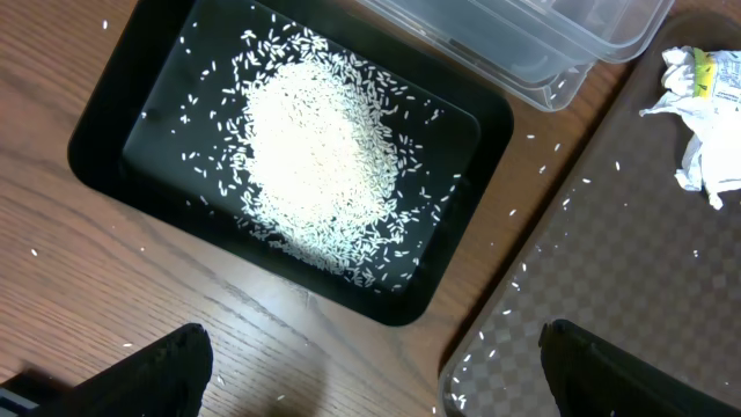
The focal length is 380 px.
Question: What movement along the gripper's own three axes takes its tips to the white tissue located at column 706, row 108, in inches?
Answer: 10.1 inches to the right, 0.6 inches up and 8.7 inches forward

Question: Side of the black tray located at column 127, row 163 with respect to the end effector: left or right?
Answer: left

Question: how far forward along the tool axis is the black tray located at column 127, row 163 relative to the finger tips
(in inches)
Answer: 8.0 inches

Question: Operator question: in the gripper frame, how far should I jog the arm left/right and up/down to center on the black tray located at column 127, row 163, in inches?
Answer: 7.5 inches to the left and 0.9 inches down

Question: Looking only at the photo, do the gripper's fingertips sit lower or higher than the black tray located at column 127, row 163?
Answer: lower

